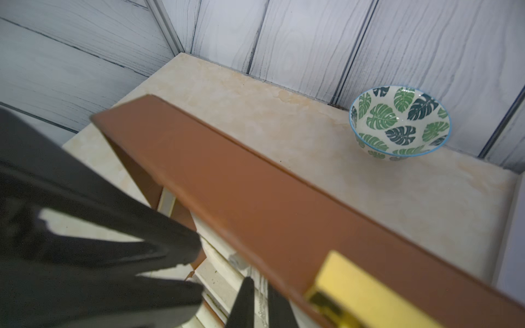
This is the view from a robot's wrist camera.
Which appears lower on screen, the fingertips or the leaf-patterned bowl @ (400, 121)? the fingertips
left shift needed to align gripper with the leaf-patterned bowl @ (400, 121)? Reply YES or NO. NO
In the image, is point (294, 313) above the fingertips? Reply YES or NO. NO
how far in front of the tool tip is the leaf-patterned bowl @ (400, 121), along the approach ~22.0 centimeters
